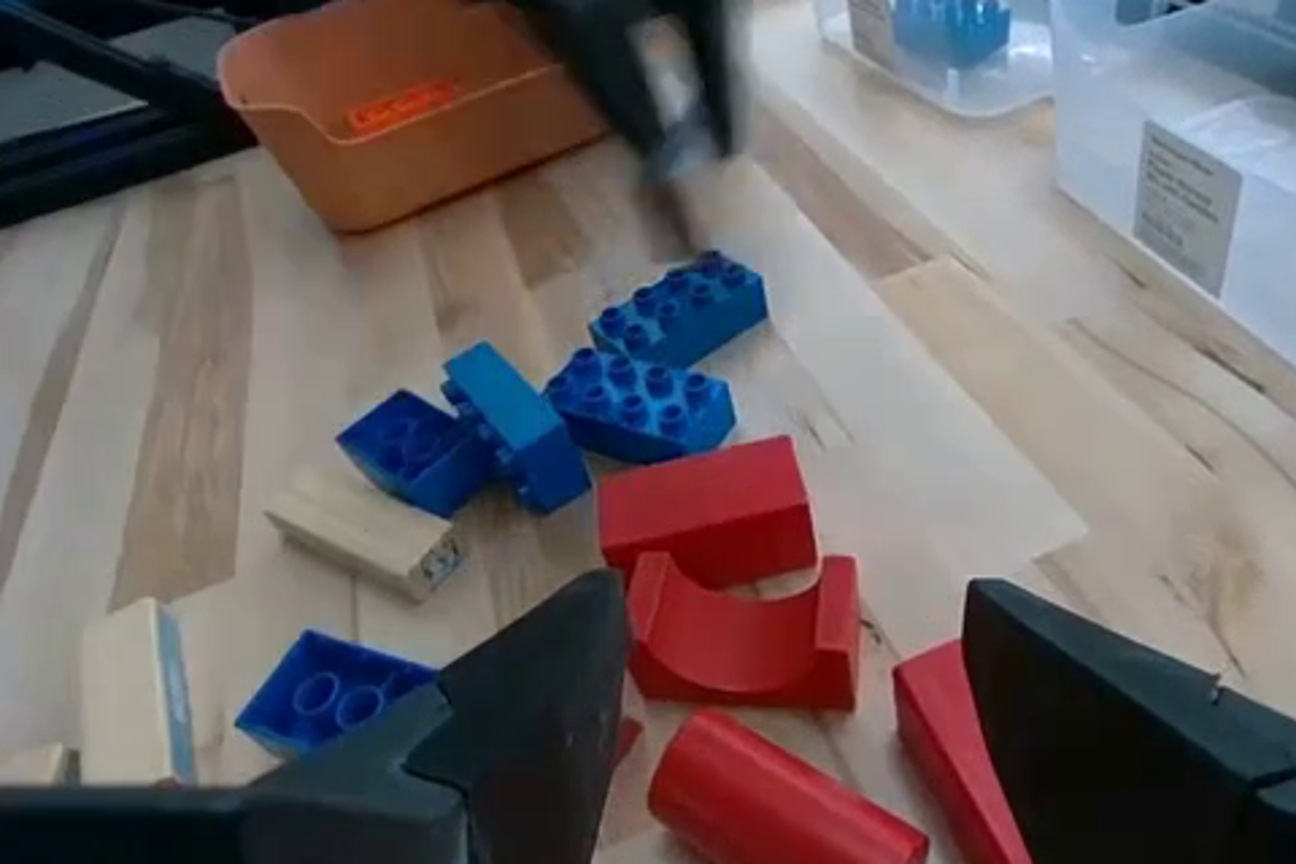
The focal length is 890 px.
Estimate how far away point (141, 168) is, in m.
0.578
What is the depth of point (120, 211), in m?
0.557
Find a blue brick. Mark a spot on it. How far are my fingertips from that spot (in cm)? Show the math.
Where the fingertips would meet: pixel (815, 617), depth ≈ 10.9 cm
Blue brick: pixel (684, 317), depth ≈ 33.7 cm
Forward = object depth - fingertip depth = 33.7 - 10.9 = 22.8 cm
Right of the fingertips ≈ -2.7 cm
Down from the fingertips ≈ -7.5 cm
Total distance = sqrt(forward^2 + right^2 + down^2) = sqrt(22.8^2 + (-2.7)^2 + (-7.5)^2) = 24.2 cm
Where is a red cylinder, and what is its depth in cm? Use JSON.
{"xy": [792, 832], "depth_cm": 18.8}
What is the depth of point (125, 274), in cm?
49.4
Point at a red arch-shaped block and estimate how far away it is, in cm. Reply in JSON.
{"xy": [724, 649], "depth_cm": 24.0}
